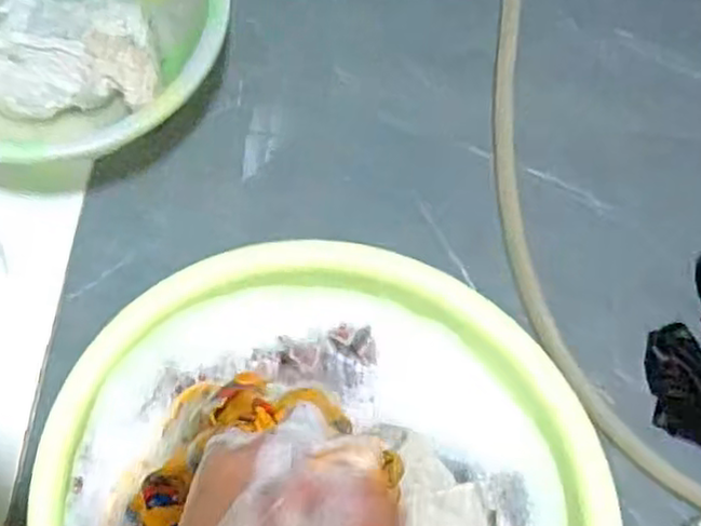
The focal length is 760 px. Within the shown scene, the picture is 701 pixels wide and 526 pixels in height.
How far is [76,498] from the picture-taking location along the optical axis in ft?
1.668

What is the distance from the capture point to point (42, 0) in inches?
31.15

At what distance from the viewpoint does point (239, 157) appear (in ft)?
2.716

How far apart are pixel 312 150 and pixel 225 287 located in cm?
31.3

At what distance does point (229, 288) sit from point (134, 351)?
3.59 inches

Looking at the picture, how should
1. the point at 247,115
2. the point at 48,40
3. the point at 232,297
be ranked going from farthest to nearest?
1. the point at 247,115
2. the point at 48,40
3. the point at 232,297

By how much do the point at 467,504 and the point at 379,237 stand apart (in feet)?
1.120

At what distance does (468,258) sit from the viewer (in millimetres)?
810

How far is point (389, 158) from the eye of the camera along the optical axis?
88.2cm

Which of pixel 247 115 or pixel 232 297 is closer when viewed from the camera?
pixel 232 297

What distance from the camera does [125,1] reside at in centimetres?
80.8

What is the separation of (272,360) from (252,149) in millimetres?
313

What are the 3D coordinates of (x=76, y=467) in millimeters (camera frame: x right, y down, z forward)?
(-200, 149, 515)

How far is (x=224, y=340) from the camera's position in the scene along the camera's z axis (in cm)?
59.3

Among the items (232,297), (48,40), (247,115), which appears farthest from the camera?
(247,115)

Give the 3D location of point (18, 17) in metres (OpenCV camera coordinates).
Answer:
(-0.357, -0.266, 0.778)

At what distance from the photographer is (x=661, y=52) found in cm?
103.3

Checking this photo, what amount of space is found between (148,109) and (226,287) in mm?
237

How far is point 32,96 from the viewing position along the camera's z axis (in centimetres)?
74.8

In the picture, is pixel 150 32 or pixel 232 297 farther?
pixel 150 32

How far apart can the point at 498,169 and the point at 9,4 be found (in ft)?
1.825

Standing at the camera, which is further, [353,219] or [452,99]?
[452,99]

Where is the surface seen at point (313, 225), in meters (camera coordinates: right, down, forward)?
(-0.044, -0.039, 0.811)
